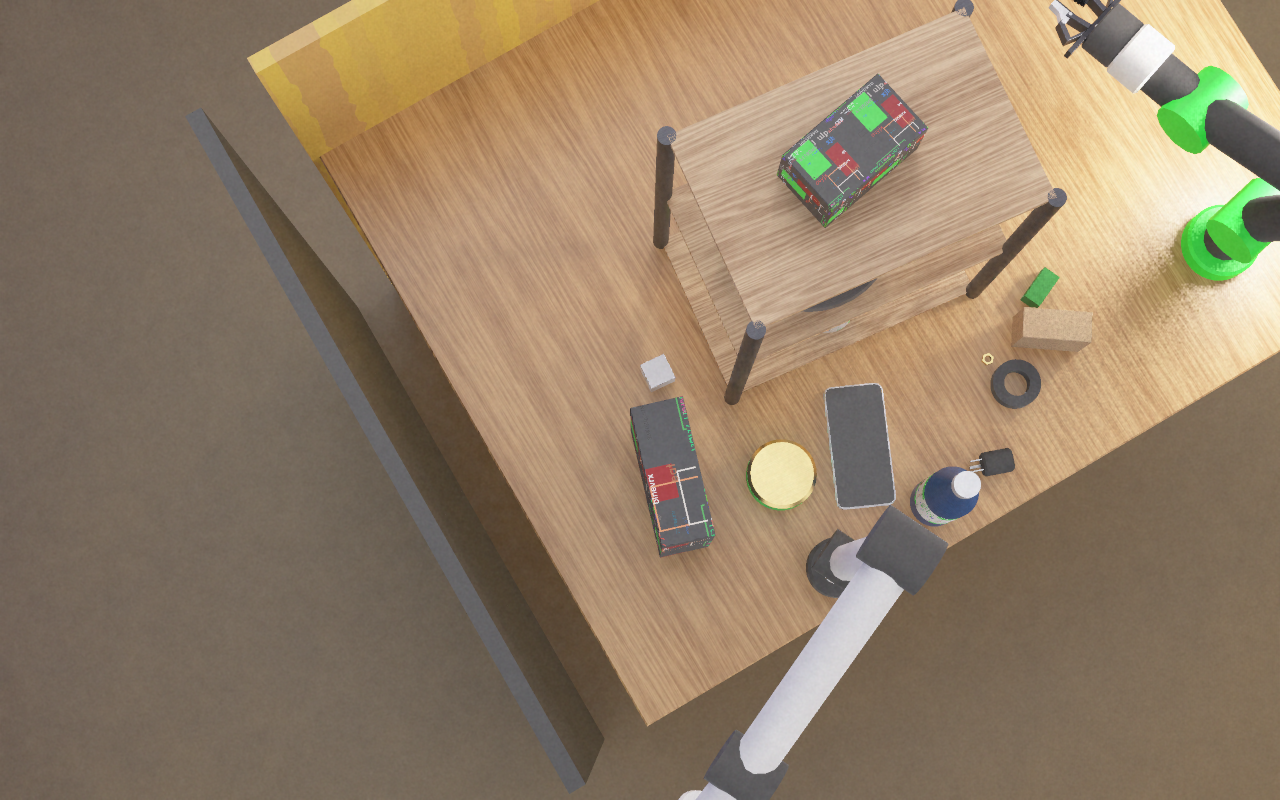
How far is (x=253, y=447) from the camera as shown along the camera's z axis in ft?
10.35

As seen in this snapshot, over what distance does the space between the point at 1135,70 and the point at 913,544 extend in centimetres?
80.3

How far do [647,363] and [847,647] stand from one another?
69.9 centimetres

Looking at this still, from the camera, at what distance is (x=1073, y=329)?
2.23 metres

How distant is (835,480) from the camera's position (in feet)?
7.43

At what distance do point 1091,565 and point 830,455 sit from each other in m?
1.03

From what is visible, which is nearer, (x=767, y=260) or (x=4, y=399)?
(x=767, y=260)

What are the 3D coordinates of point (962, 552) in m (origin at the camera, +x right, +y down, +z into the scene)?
(0.548, 0.259, 3.131)

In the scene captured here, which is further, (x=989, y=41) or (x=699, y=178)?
(x=989, y=41)

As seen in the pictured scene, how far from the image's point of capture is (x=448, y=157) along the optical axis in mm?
2331

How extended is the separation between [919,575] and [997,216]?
1.438 feet

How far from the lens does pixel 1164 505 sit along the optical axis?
3143 mm

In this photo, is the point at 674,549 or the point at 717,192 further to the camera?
the point at 674,549

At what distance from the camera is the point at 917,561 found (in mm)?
1580

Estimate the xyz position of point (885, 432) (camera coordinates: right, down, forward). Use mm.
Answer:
(303, 40, 2275)

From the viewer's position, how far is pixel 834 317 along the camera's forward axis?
2060 mm

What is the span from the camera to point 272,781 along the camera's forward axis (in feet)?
10.09
